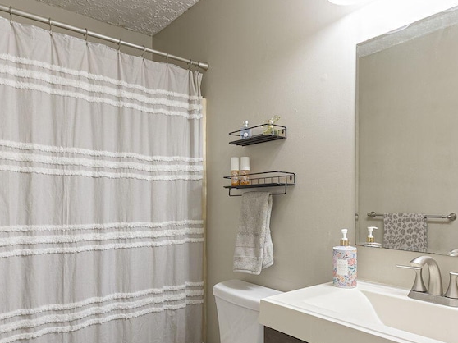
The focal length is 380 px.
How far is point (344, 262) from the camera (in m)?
1.271
